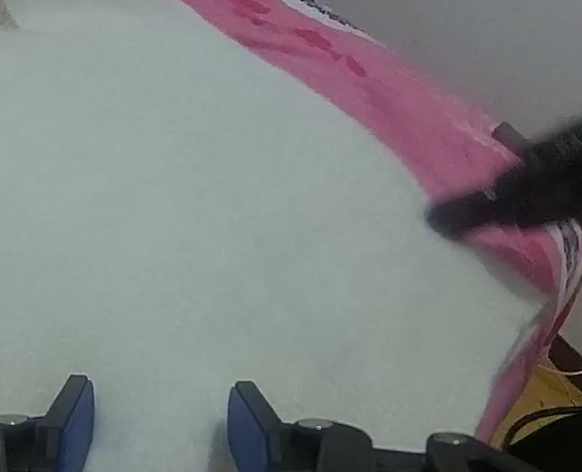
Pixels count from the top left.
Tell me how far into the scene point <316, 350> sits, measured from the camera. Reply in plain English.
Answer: From the lens, point <316, 350> is about 213 mm away.
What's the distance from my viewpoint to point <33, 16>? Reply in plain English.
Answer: The scene depth at point <33, 16> is 321 mm.
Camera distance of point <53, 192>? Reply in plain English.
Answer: From the lens, point <53, 192> is about 210 mm away.
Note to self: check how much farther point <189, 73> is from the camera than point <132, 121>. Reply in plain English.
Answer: With point <132, 121> set to zero depth, point <189, 73> sits at 67 mm.
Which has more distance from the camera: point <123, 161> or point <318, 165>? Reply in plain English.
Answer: Between point <318, 165> and point <123, 161>, the object deeper in the scene is point <318, 165>.
